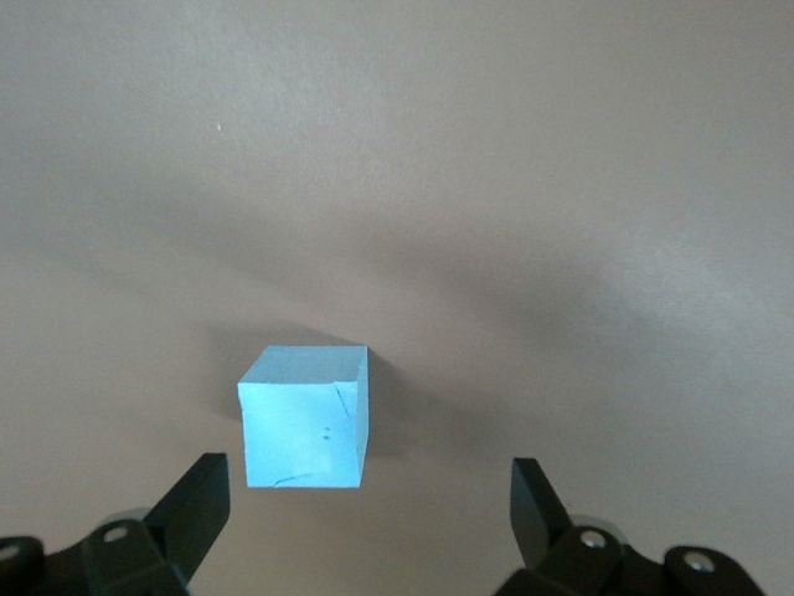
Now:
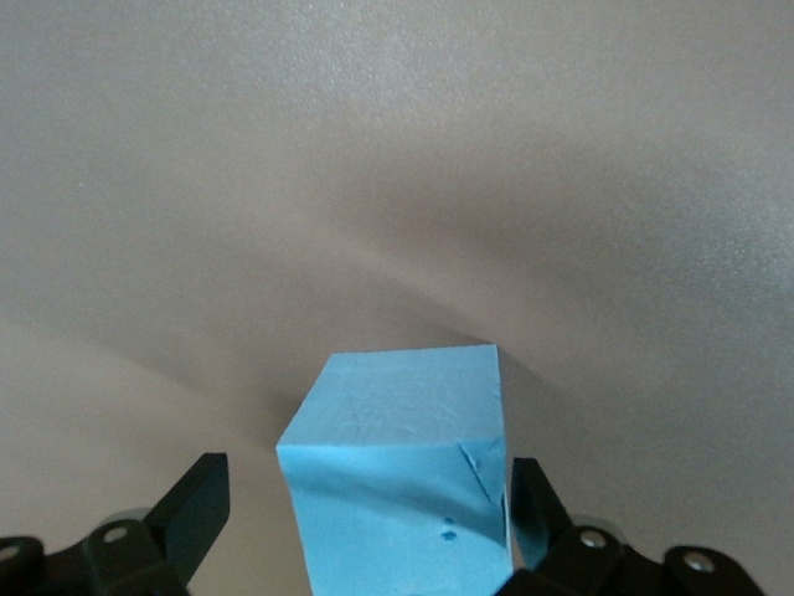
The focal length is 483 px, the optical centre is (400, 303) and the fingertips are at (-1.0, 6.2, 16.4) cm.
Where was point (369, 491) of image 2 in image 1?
[286, 410]
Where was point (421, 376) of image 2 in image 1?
[320, 358]
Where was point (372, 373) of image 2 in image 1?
[292, 355]
